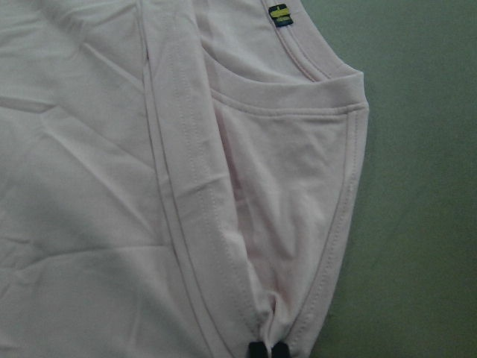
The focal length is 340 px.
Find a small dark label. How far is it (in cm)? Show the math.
Location: (279, 14)
Edges: (271, 18), (289, 12)
Size in pixels = √((289 - 271)² + (18 - 12)²) = 19 px
Actual size ≈ 1.2 cm
Distance = focal length · actual size / size in pixels = 340 · 1.2 / 19 = 21.5 cm
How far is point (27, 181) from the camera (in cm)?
18.4
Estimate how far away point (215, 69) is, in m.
0.21
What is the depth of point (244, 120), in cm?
19.6
